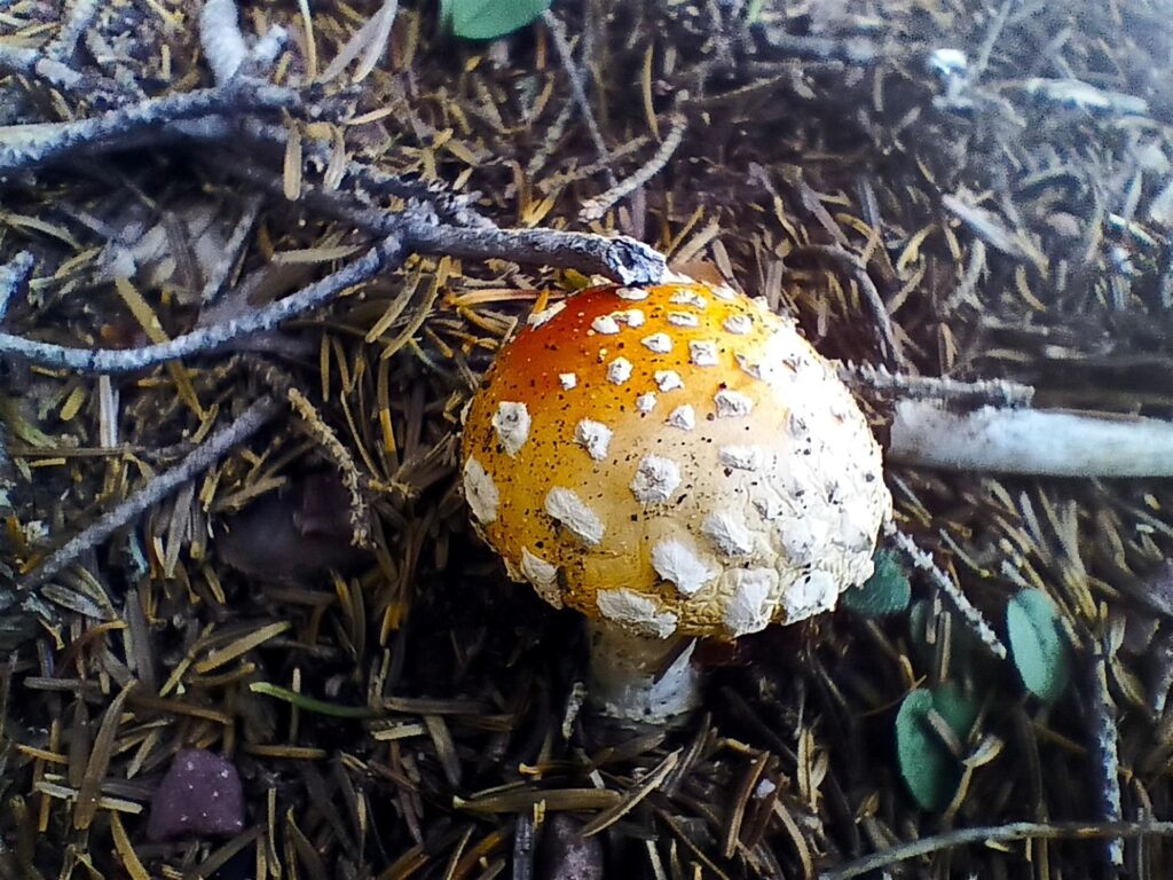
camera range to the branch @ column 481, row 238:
21.9 cm.
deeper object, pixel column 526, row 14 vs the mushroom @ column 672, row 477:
Pixel column 526, row 14.
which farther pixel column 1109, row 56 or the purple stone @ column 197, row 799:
Pixel column 1109, row 56.
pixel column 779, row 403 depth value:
19.6 cm.
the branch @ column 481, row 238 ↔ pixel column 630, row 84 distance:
6.1 cm.
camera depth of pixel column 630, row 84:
25.9 cm.
